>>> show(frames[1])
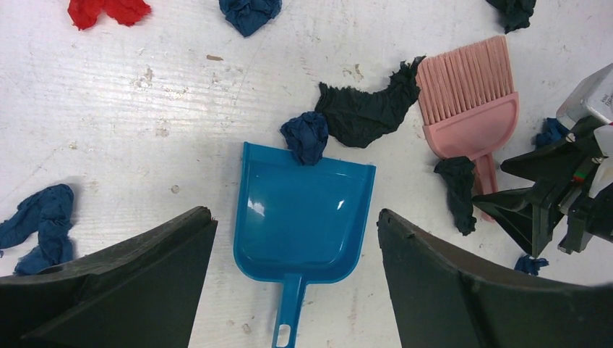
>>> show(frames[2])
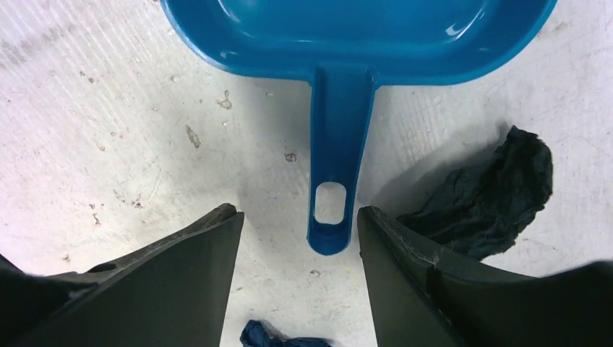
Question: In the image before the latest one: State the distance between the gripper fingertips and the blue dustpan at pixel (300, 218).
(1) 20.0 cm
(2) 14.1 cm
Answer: 2

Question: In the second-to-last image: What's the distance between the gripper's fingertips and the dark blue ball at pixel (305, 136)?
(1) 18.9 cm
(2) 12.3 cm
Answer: 2

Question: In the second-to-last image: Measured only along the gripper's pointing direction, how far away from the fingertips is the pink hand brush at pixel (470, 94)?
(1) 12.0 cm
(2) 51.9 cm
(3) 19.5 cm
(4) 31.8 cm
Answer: 3

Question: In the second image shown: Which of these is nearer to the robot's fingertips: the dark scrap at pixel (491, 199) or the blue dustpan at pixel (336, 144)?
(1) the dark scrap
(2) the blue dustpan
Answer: 2

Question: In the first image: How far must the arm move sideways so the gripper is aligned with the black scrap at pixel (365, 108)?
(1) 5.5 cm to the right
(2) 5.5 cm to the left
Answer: 1

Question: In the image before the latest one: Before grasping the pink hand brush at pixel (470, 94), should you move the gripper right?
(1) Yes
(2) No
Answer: 1

